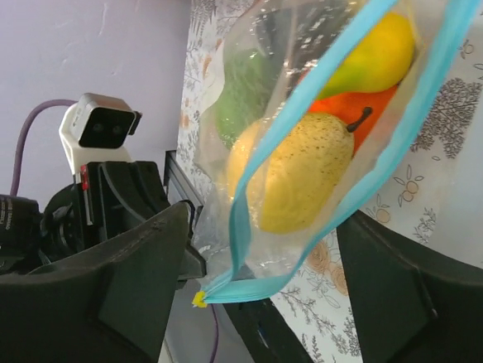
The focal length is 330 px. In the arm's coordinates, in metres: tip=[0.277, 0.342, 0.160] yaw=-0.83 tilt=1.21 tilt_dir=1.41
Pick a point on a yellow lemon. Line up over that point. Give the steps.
Yellow lemon: at (289, 185)
Going straight down, the gripper lands at: (439, 191)
Error right in the image ≈ -0.015 m
Error up in the image ≈ 0.009 m
Image right, in the arm's axes = (cos(yaw), sin(yaw)) = (cos(-0.83), sin(-0.83)) = (0.675, -0.738)
Image up, in the arm's axes = (-sin(yaw), cos(yaw)) = (0.738, 0.675)
Move = error right * image right + error up * image up = -0.015 * (0.675, -0.738) + 0.009 * (0.738, 0.675) = (-0.003, 0.017) m
Target = tip + move = (0.277, 0.342) + (-0.003, 0.017) = (0.274, 0.359) m
Length of the move = sqrt((-0.003)^2 + 0.017^2) = 0.017 m
Already lined up (within 0.02 m)? 0.017 < 0.02, so yes
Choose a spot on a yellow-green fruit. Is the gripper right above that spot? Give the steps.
Yellow-green fruit: at (376, 48)
Going straight down, the gripper lands at: (439, 191)
Error right in the image ≈ 0.003 m
Error up in the image ≈ 0.084 m
Image right, in the arm's axes = (cos(yaw), sin(yaw)) = (cos(-0.83), sin(-0.83)) = (0.675, -0.738)
Image up, in the arm's axes = (-sin(yaw), cos(yaw)) = (0.738, 0.675)
Move = error right * image right + error up * image up = 0.003 * (0.675, -0.738) + 0.084 * (0.738, 0.675) = (0.064, 0.054) m
Target = tip + move = (0.277, 0.342) + (0.064, 0.054) = (0.341, 0.396) m
Length of the move = sqrt(0.064^2 + 0.054^2) = 0.084 m
Lined up (within 0.02 m)? 0.084 >= 0.02, so no
